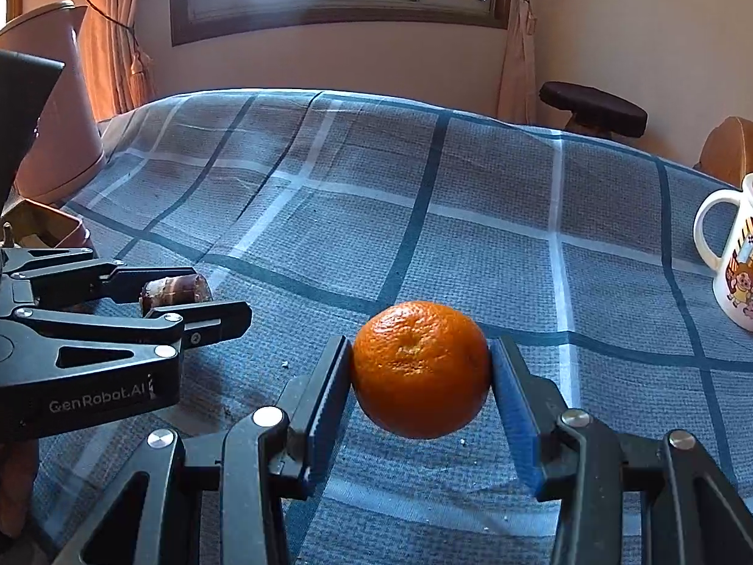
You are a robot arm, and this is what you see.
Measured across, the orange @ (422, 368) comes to 0.04 m.
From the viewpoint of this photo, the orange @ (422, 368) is 0.10 m away.
